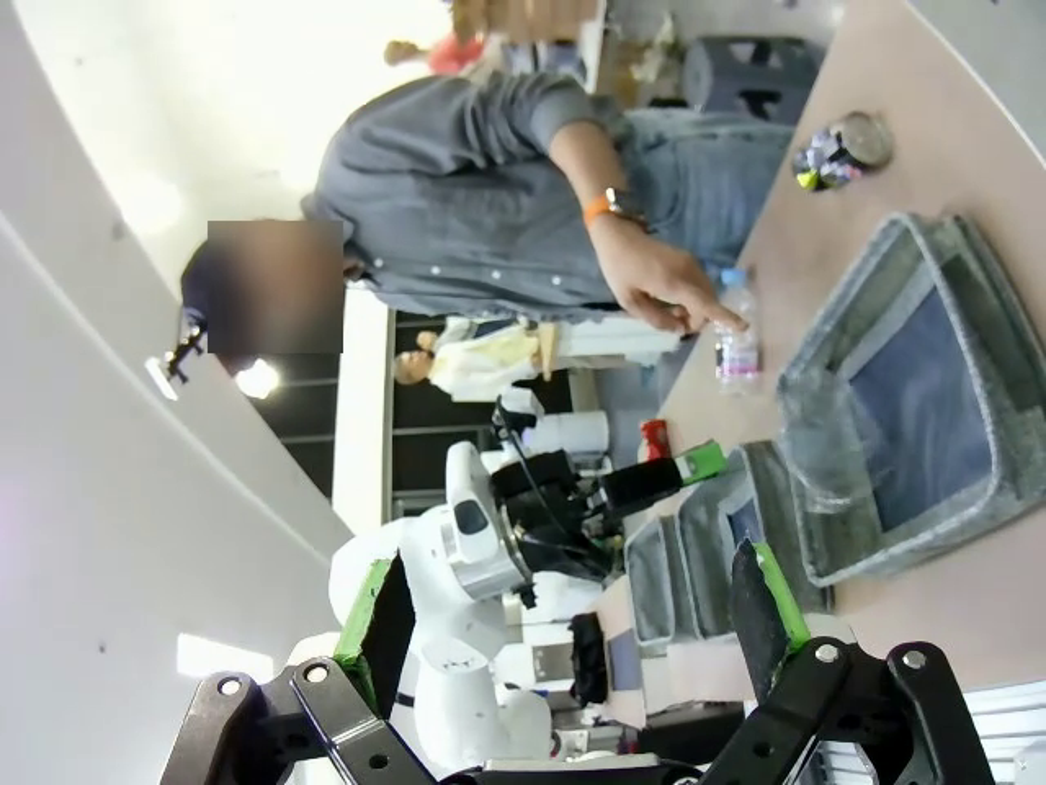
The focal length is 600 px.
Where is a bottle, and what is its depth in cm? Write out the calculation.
Position in the image: (739, 367)
Opposite edges: (738, 270), (738, 393)
Apparent span = 393 - 270 = 123 px
Physical span ~ 16.6 cm
Distance from the camera = focal length * physical span / apparent span = 600 * 16.6 / 123 = 81.0 cm
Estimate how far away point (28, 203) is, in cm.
147.8
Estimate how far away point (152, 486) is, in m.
2.23
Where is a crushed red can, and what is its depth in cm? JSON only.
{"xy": [659, 440], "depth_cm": 119.2}
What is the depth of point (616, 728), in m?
2.25
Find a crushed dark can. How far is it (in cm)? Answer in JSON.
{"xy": [852, 148], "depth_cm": 43.9}
